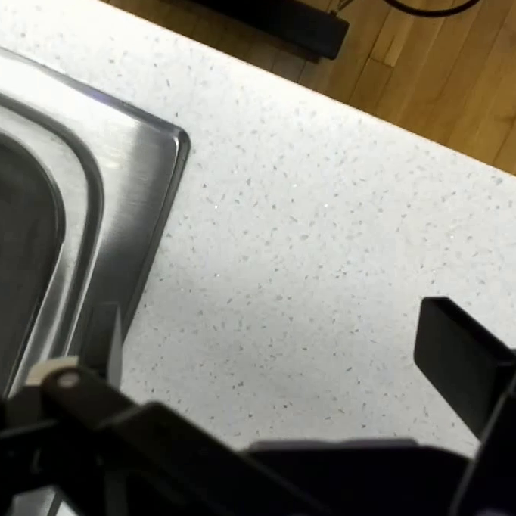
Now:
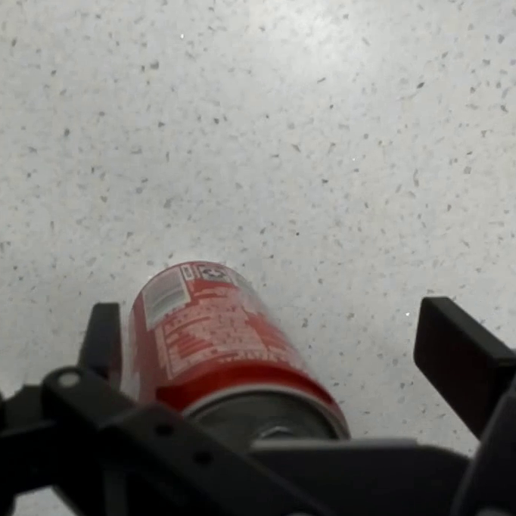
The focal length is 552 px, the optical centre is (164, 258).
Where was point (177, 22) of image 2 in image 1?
[250, 358]
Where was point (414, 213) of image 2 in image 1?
[429, 433]
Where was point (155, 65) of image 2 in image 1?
[241, 384]
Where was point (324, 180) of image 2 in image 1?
[363, 425]
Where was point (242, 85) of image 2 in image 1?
[298, 383]
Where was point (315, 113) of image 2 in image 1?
[349, 388]
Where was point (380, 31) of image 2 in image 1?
[380, 334]
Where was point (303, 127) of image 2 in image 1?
[342, 398]
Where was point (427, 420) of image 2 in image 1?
out of view
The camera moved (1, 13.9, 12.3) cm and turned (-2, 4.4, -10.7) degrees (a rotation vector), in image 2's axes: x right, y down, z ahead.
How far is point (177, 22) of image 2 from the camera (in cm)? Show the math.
Match in image 1: (250, 358)
Lens distortion: small
Without the rotation = (250, 358) rotated by (2, -4.4, 10.7) degrees = (189, 348)
Parallax in y = 348 - 22 = 326 px
Pixels from centre = 348 - 258 = 90 px
Depth = (focal length * move down - pixels from centre * move ahead) / parallax = (552 * 13.9 - 90 * 12.3) / 326 = (7672.8 - 1107) / 326 = 6565.8 / 326 = 20.1 cm
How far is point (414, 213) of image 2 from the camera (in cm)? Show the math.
Match in image 1: (429, 433)
Lens distortion: small
Without the rotation = (429, 433) rotated by (2, -4.4, 10.7) degrees = (343, 447)
Parallax in y = 447 - 213 = 234 px
Pixels from centre = 447 - 258 = 189 px
Depth = (focal length * move down - pixels from centre * move ahead) / parallax = (552 * 13.9 - 189 * 12.3) / 234 = (7672.8 - 2324.7) / 234 = 5348.1 / 234 = 22.9 cm
